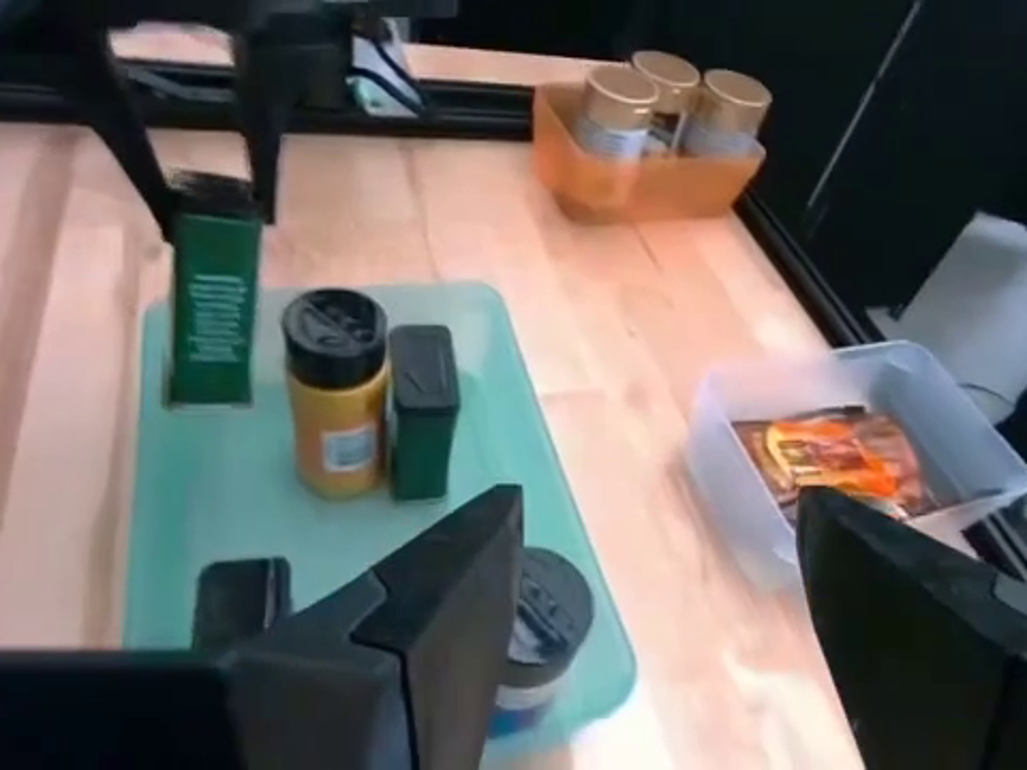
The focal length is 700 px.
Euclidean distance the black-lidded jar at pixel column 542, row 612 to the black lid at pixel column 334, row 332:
154 mm
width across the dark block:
29 mm
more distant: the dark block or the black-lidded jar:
the dark block
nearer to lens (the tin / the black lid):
the tin
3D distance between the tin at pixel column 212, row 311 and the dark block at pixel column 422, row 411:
101 mm
